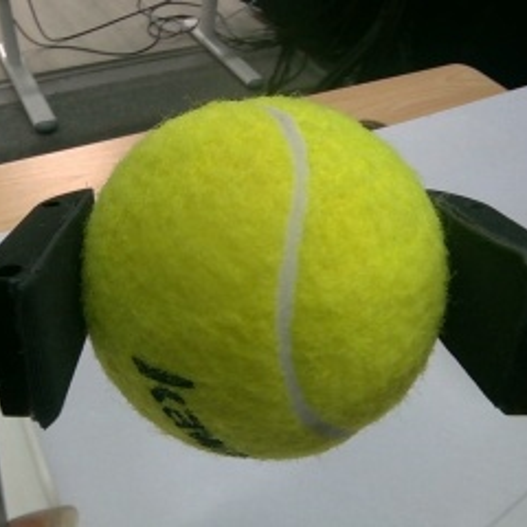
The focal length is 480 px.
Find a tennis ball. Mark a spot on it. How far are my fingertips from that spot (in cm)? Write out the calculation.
Where the fingertips would meet: at (247, 242), depth ≈ 10.8 cm
Tennis ball: at (266, 251), depth ≈ 5.8 cm
Forward = object depth - fingertip depth = 5.8 - 10.8 = -5.0 cm
Right of the fingertips ≈ 0.0 cm
Down from the fingertips ≈ 0.3 cm
Straight-line distance = √(forward² + right² + down²) = √((-5.0)² + 0.0² + 0.3²) = 5.0 cm
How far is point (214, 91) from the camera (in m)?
1.801
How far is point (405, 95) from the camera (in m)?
0.581
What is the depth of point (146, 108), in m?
1.667
